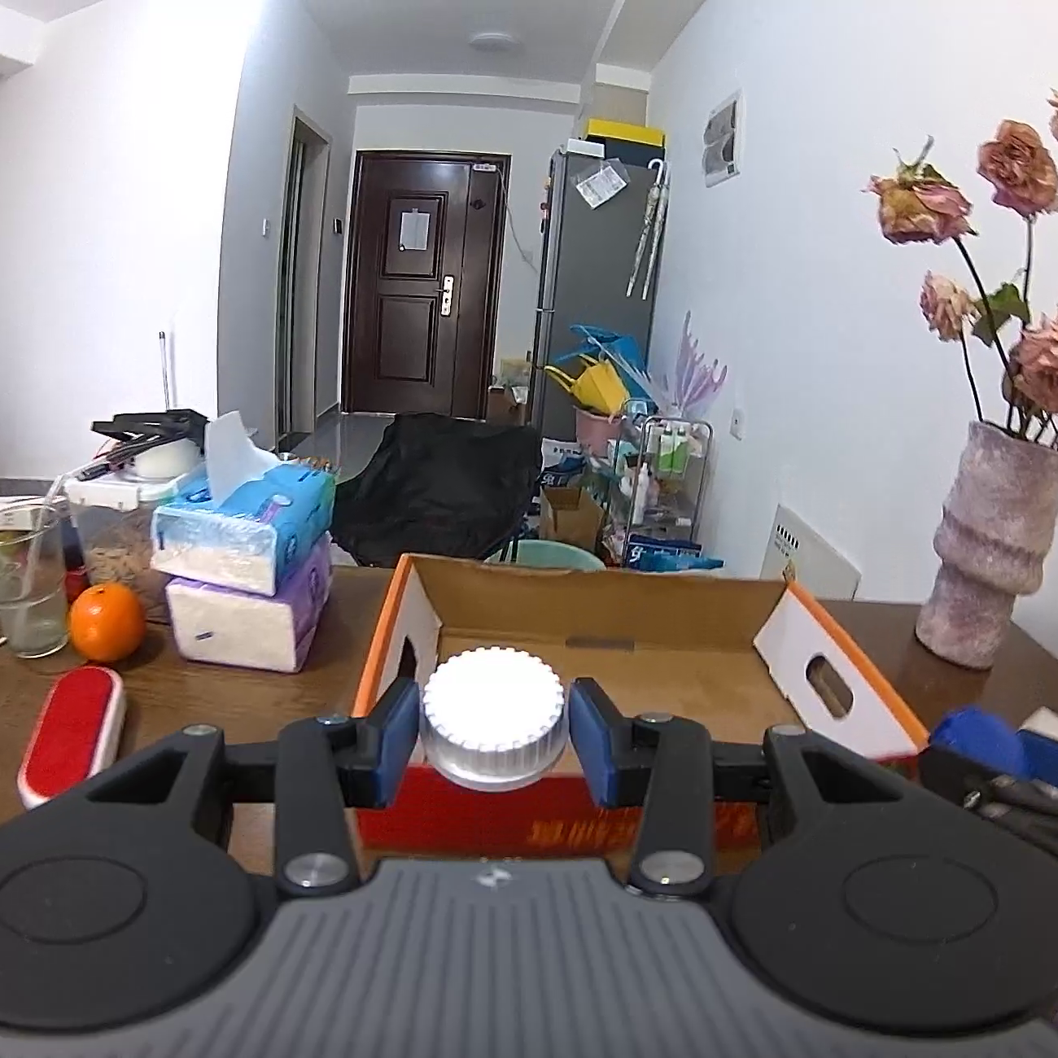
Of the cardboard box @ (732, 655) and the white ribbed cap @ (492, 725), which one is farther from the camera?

cardboard box

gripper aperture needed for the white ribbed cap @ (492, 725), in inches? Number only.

1.3

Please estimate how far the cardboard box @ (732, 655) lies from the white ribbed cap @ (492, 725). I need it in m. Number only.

0.423

